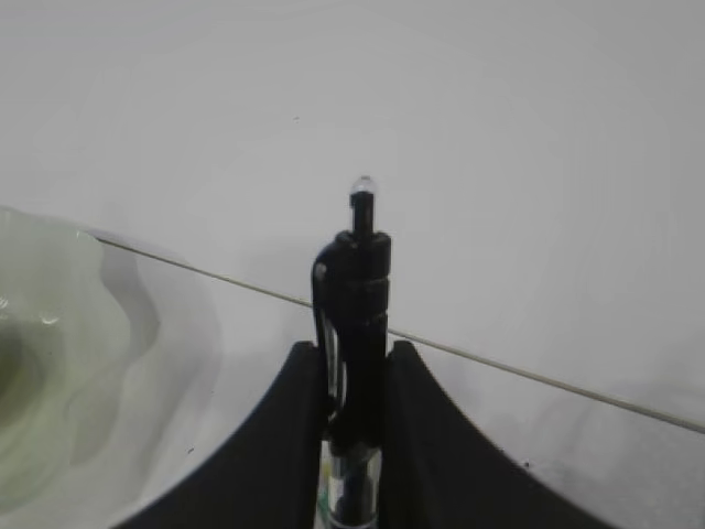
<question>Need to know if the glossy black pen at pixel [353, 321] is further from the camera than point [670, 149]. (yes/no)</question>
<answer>No</answer>
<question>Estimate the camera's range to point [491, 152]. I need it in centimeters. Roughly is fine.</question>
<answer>45 cm</answer>
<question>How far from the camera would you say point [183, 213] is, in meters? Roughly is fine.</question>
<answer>0.42 m</answer>
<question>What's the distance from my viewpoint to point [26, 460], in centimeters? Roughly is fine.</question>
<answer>30 cm</answer>
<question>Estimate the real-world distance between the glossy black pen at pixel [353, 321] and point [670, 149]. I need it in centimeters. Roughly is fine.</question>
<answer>43 cm</answer>
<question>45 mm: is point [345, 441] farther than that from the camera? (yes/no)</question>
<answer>Yes</answer>
